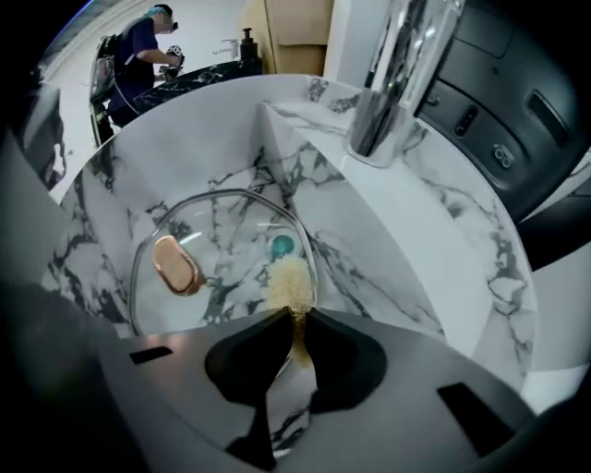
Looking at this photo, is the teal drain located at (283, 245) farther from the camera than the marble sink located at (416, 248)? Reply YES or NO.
YES.
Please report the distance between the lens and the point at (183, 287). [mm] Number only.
99
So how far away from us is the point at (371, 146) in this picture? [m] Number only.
0.088
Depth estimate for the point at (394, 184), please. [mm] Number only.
90
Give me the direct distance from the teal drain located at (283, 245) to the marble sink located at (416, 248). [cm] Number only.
16.5
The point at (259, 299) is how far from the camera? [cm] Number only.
16.6
